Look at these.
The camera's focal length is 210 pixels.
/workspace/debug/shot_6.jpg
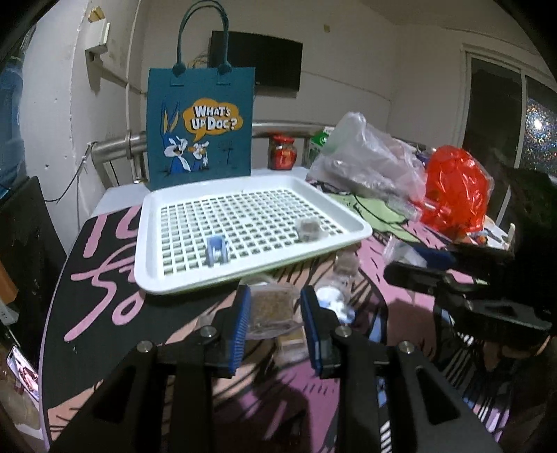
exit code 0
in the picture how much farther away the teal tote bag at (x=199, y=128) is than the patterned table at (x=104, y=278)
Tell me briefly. It's 23.1 cm deeper.
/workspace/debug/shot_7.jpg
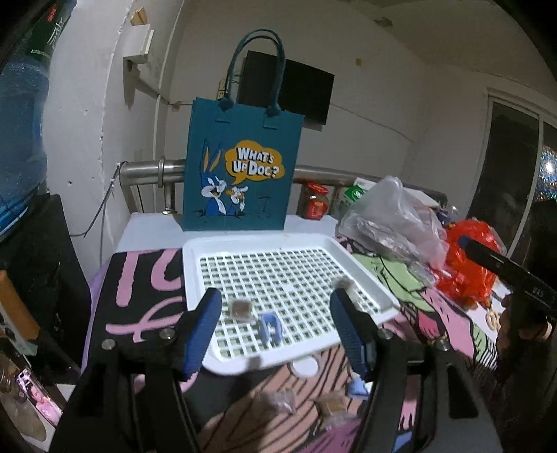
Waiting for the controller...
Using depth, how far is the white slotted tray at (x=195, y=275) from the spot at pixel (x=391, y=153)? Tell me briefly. Roughly 260.7 cm.
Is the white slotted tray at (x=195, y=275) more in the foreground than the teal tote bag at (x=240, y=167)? yes
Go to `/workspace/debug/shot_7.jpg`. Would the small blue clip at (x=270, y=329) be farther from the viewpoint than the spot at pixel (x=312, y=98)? no
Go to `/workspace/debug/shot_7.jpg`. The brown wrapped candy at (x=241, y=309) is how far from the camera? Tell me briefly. Around 26.6 cm.
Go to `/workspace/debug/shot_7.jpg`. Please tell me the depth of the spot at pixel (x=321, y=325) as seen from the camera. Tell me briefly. The spot at pixel (x=321, y=325) sits about 28.1 cm away.
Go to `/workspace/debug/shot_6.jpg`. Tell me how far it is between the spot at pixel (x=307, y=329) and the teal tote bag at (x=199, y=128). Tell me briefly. Around 49.5 cm.
